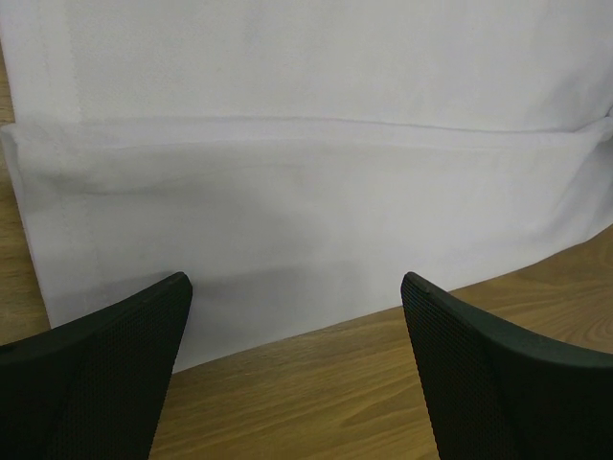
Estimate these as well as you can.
Q: Robot self-check: advance 11 cm in gripper direction; still short of the hem at column 306, row 131?
[A] No
[B] Yes
A: A
Q: What left-right shift would put the TCP in line with the hem at column 306, row 131?
A: 0.5 cm to the right
